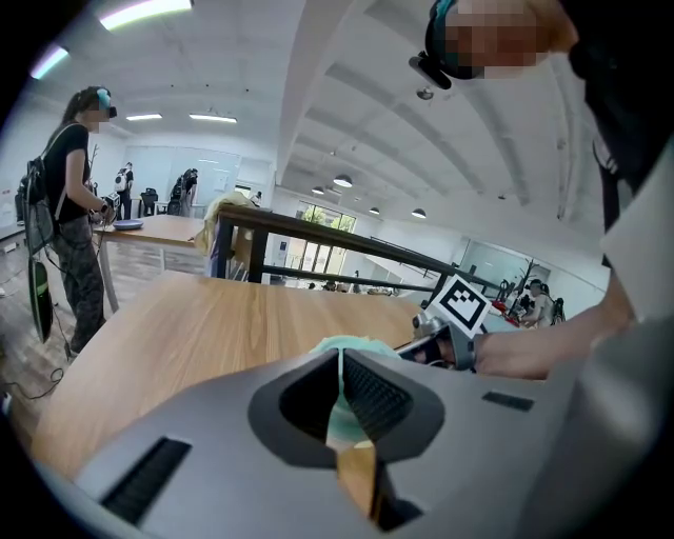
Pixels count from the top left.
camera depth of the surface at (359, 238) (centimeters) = 77.5
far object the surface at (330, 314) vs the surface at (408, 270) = surface at (408, 270)
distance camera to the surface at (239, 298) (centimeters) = 44.1
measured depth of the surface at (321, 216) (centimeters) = 619.6
